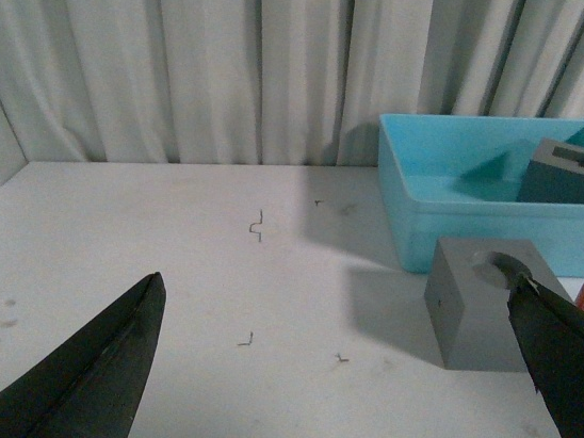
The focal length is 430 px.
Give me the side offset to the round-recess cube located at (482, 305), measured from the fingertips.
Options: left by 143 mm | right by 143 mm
right by 143 mm
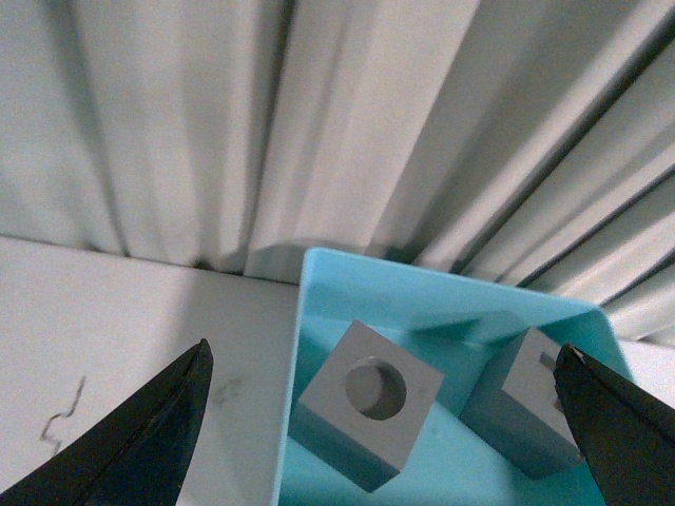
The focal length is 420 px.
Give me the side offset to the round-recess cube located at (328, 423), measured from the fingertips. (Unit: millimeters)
Left by 15 mm
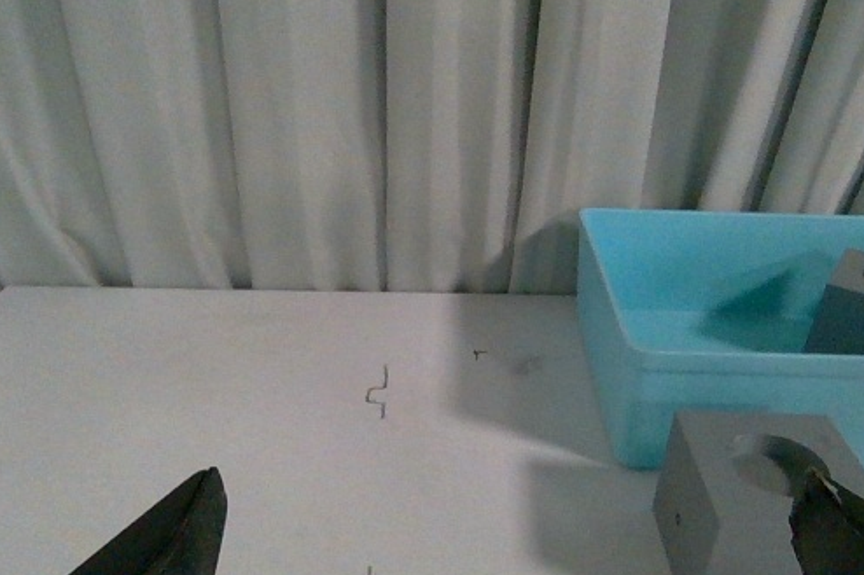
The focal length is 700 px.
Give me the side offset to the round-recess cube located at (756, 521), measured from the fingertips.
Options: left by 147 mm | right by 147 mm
right by 147 mm
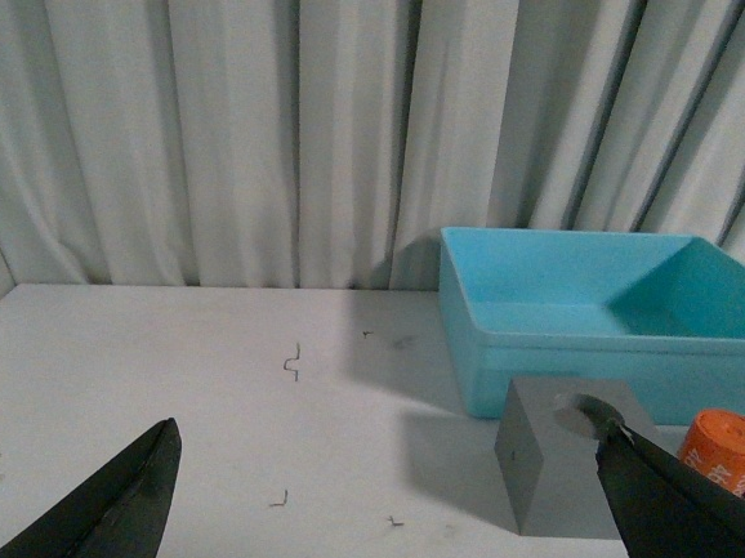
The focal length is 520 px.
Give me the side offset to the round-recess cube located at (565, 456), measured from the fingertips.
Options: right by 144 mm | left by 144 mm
right by 144 mm
